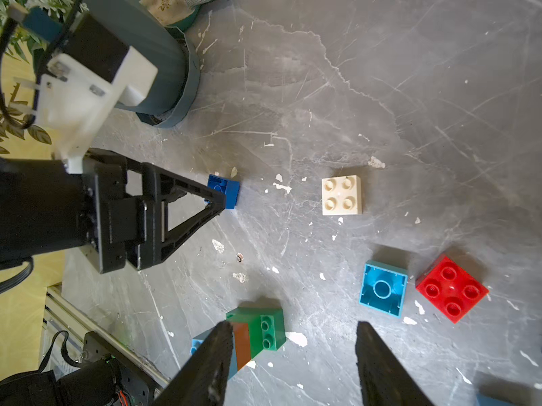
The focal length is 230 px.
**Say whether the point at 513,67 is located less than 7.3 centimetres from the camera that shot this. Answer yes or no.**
No.

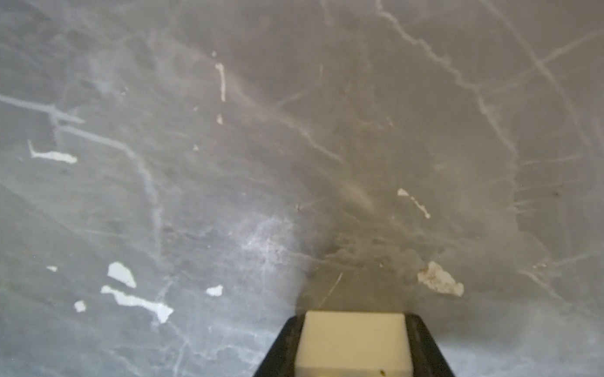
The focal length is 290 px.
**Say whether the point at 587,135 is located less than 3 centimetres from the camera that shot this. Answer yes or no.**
No.

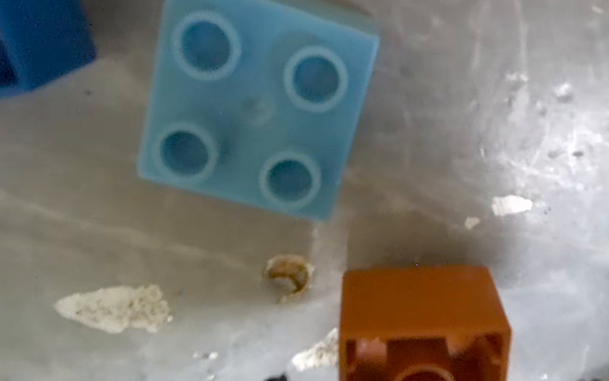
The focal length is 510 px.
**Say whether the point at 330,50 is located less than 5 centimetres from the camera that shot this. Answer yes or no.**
No.

